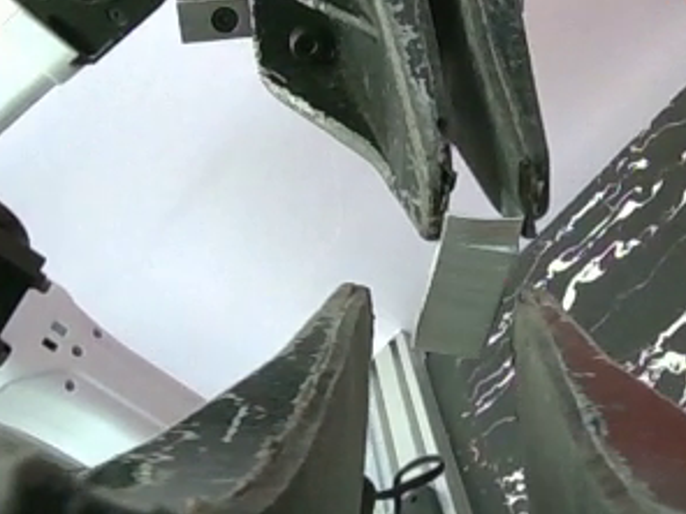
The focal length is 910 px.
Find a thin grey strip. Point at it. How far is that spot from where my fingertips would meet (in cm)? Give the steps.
Where the fingertips would meet: at (445, 313), depth ≈ 14.9 cm
Thin grey strip: at (471, 290), depth ≈ 13.7 cm
Forward = object depth − fingertip depth = 13.7 − 14.9 = -1.2 cm
Right of the fingertips ≈ 0.4 cm
Down from the fingertips ≈ -0.5 cm
Total distance = √(forward² + right² + down²) = √((-1.2)² + 0.4² + (-0.5)²) = 1.4 cm
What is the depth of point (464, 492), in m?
0.667
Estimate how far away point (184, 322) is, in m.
0.838
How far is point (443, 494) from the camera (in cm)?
67.1
